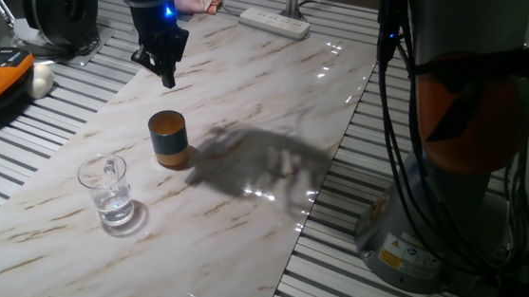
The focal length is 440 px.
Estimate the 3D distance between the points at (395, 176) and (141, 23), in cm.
48.4
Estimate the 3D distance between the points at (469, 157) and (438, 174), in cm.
4.8
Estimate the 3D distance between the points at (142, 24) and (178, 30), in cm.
9.0
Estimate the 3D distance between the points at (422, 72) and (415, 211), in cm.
24.8
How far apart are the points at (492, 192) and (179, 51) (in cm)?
56.6
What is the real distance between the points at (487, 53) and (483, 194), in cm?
26.6
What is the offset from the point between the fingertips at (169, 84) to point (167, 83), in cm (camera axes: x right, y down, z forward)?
-0.1, 0.0, -1.7
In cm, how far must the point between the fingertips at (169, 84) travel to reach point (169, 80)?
2.3
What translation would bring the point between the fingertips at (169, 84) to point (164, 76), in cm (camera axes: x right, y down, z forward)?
-0.5, -1.0, -3.0
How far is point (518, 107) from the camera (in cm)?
46.5
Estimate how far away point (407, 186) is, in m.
0.678
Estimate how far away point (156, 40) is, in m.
0.755
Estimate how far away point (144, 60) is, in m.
0.751
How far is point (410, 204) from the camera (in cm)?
67.1
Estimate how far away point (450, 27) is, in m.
0.465
